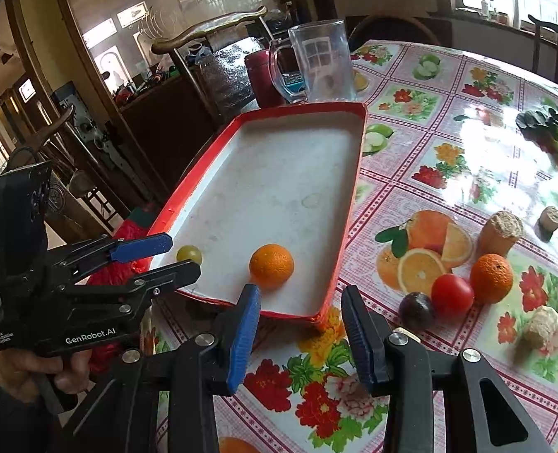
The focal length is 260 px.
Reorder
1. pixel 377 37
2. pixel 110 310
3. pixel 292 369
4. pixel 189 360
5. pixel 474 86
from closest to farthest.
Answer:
1. pixel 189 360
2. pixel 110 310
3. pixel 292 369
4. pixel 474 86
5. pixel 377 37

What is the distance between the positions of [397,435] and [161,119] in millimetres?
1260

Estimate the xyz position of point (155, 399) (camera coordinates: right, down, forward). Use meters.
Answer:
(-0.041, 0.055, 0.061)

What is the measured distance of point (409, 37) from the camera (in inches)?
44.84

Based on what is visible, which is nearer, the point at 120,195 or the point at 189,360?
the point at 189,360

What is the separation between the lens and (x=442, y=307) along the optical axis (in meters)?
0.134

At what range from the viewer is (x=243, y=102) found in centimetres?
72.9

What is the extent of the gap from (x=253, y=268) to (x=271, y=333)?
0.052m

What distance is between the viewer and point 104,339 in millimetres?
108

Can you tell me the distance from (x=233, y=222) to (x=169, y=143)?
104.6 cm

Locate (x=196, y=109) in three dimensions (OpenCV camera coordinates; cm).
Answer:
(-39.1, -54.1, 105.2)

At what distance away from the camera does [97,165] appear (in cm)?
63.0

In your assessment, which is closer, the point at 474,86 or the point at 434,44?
the point at 474,86

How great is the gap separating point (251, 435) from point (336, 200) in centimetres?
21.9

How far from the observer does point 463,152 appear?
0.772ft

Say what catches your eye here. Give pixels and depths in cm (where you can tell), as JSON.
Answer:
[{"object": "dark plum", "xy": [417, 309], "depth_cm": 13.8}, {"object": "red tomato", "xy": [453, 295], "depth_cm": 13.0}, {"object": "red-rimmed white tray", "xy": [350, 197]}, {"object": "yellow-green fruit", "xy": [189, 253]}, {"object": "glass jug", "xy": [321, 60]}, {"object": "maroon flask", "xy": [263, 77]}]

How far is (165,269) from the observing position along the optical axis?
0.161 metres

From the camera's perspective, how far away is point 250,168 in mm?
325
